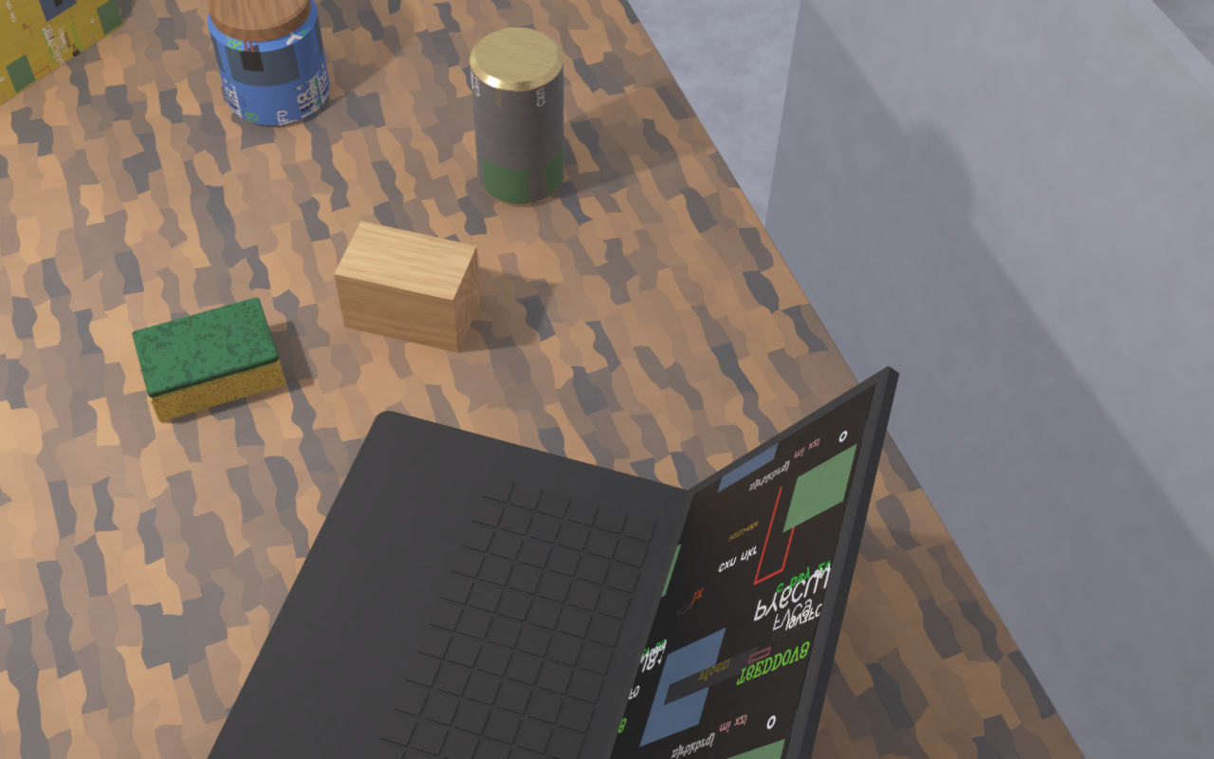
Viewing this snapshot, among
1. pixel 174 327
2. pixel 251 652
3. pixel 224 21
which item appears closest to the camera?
pixel 251 652

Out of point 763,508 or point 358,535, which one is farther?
point 358,535

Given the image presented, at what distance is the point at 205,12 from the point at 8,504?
0.491 metres

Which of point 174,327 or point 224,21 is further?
point 224,21

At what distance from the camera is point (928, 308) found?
154.0 centimetres

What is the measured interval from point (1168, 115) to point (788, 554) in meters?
0.540

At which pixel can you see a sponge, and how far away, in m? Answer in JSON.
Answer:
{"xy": [208, 359], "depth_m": 0.962}

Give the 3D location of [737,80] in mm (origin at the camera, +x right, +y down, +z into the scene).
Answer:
(210, -482, 2330)

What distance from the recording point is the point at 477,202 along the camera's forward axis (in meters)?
1.099

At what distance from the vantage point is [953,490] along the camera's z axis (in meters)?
1.604

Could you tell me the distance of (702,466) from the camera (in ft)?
3.146

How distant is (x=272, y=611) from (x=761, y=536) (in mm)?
309

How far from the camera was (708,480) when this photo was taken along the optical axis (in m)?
0.913

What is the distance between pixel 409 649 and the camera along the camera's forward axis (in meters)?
0.862

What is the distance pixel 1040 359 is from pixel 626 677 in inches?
26.13

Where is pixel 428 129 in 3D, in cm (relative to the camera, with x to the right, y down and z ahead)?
(-14.2, -19.8, 114.5)

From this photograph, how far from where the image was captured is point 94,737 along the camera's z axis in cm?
83.7

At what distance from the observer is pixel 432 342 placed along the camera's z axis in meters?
1.010
